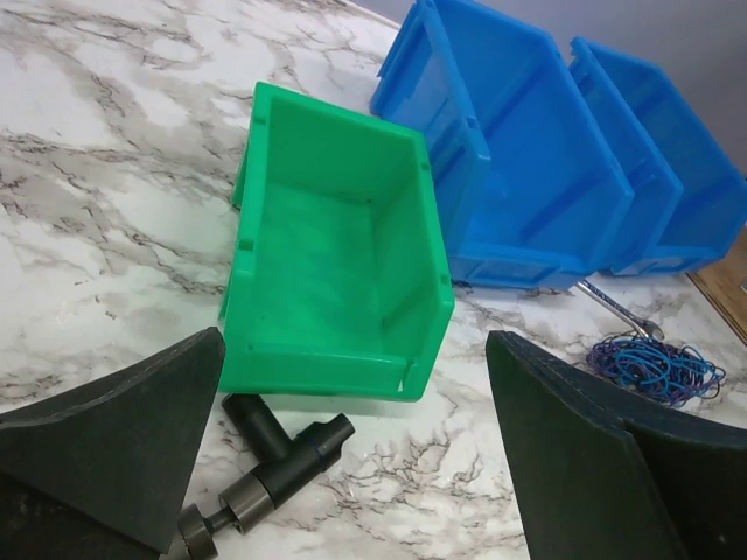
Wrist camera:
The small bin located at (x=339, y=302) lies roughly 17.1 cm from the fingertips.
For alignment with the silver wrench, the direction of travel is right.
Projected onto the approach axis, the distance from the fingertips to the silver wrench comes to 17.9 cm.
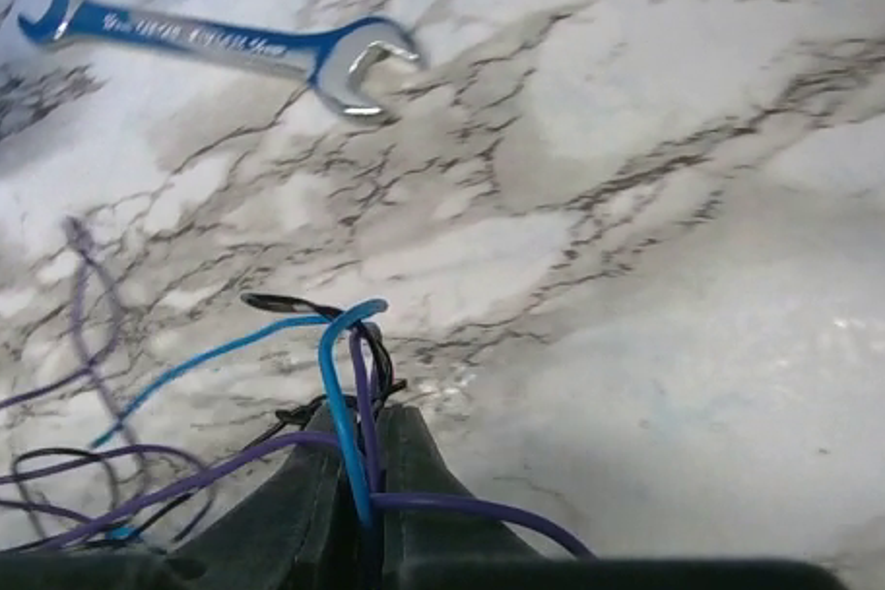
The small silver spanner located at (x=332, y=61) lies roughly 11.9 cm from the fingertips.
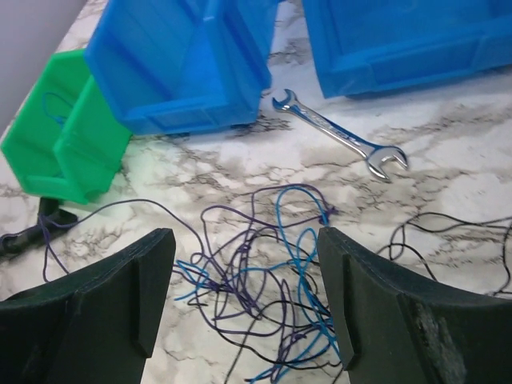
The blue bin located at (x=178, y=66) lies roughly 33.1 cm from the fingertips.
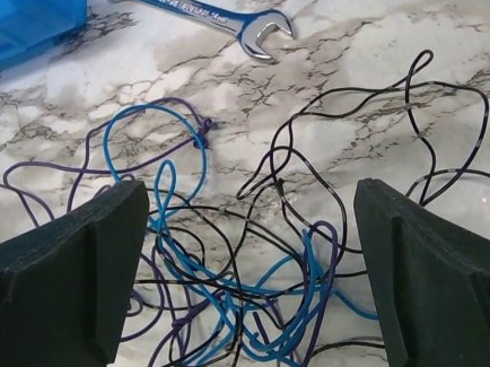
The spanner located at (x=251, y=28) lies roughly 12.4 cm from the fingertips.
